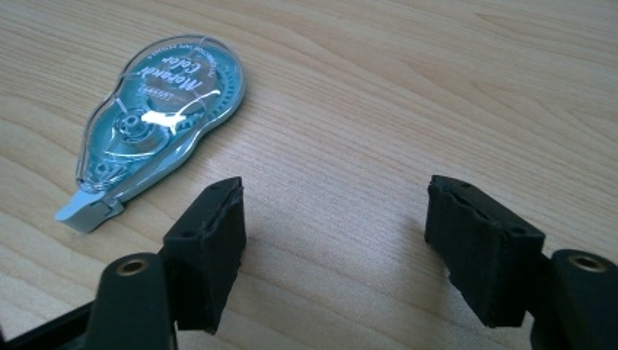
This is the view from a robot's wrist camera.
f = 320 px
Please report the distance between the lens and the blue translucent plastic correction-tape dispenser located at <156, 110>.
Somewhere near 4.8 inches.

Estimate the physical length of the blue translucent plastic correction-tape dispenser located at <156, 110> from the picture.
About 3.3 inches.

